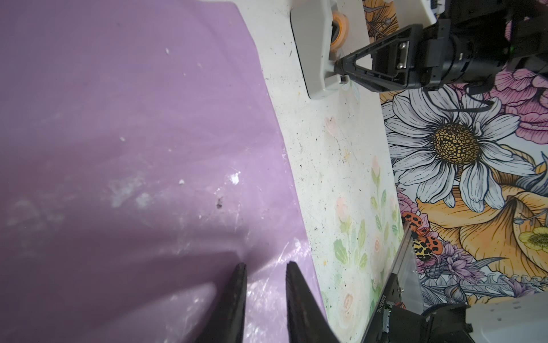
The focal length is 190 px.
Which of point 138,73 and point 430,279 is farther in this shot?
point 430,279

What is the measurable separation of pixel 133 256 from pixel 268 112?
89mm

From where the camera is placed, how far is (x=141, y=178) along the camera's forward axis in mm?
67

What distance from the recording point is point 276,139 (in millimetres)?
115

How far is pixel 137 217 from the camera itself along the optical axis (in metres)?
0.066

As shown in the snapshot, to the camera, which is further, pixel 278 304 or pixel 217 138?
pixel 278 304

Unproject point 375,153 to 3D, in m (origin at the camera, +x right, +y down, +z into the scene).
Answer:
(0.254, -0.027, 0.451)

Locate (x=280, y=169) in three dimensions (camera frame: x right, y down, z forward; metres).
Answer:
(0.008, 0.002, 0.115)

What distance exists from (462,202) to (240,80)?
679 millimetres

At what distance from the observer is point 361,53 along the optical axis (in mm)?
242

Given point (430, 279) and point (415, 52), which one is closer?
point (415, 52)

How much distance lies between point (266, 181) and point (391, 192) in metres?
0.517

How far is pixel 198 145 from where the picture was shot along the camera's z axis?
0.081m

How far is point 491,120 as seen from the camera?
435mm

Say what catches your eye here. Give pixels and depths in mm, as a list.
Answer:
- dispenser [311,53]: 257 mm
- lilac paper [133,149]: 66 mm

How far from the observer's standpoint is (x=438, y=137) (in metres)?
0.507

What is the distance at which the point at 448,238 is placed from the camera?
0.547 m

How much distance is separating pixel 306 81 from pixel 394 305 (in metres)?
0.426
